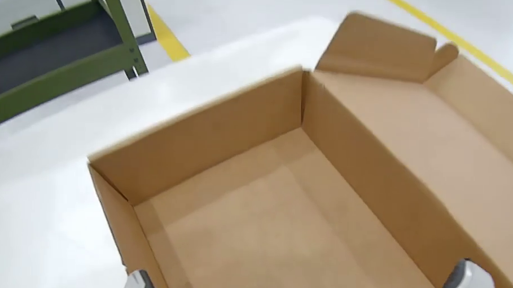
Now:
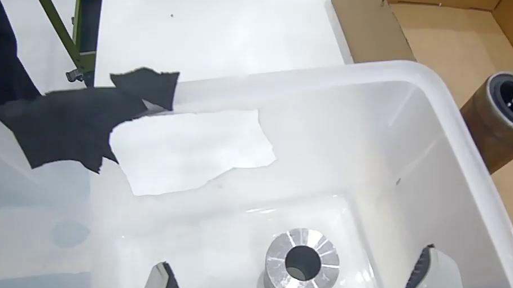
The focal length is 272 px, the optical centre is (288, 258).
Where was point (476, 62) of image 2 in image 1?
[292, 206]
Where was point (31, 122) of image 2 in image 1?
out of view
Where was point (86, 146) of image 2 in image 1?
out of view
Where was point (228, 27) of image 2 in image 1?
[35, 285]
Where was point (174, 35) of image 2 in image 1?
out of view
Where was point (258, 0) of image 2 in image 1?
[61, 234]
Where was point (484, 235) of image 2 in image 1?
out of view
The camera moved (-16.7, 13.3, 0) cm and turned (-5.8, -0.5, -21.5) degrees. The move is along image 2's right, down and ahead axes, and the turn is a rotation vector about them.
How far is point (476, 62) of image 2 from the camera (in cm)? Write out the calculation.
In image 1: (292, 206)
Lens distortion: too large to triangulate
Depth by eye ≈ 26.0 cm
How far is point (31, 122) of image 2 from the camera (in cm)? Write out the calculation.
In image 1: out of view, so can't triangulate
Depth by eye ≈ 9.8 cm
